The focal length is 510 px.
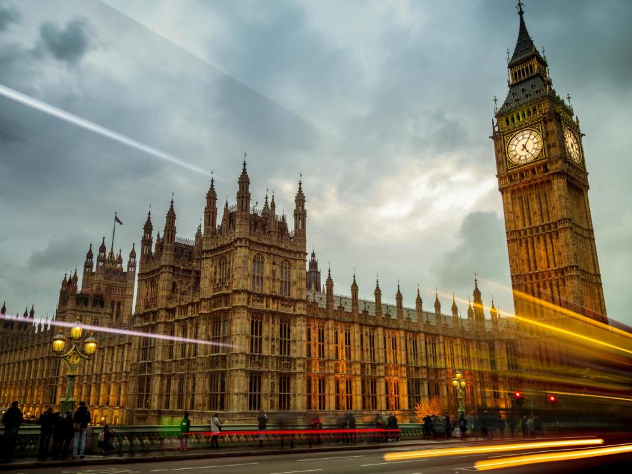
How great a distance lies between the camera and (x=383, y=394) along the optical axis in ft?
162

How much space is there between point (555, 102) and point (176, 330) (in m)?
60.7

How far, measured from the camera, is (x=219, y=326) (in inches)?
1669

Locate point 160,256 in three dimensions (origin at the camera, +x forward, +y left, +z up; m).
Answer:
(52.63, 16.30, -2.02)

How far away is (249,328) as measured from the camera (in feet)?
133

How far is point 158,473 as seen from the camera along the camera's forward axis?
649 inches

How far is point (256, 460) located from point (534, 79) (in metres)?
72.4

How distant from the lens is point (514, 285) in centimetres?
6957

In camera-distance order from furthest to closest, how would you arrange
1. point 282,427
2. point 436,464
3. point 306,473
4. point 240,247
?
point 240,247 → point 282,427 → point 436,464 → point 306,473

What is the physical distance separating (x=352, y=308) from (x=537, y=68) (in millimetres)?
51464

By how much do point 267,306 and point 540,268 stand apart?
42020 millimetres

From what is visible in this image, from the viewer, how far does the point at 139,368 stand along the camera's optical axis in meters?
51.2

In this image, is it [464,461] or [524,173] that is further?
[524,173]

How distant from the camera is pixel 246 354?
39.8 metres

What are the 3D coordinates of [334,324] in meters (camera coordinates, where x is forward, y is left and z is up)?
(47.49, -1.69, -8.16)

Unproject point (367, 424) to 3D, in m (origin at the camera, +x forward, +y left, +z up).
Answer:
(33.72, -3.39, -12.45)

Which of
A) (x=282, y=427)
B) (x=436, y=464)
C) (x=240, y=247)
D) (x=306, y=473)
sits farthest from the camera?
(x=240, y=247)

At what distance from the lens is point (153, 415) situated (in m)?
46.7

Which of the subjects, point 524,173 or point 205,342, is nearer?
point 205,342

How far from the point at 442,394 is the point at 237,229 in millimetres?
30530

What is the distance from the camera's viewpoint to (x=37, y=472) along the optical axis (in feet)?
54.5

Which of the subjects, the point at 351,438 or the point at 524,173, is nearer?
the point at 351,438

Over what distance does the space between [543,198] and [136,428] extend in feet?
205
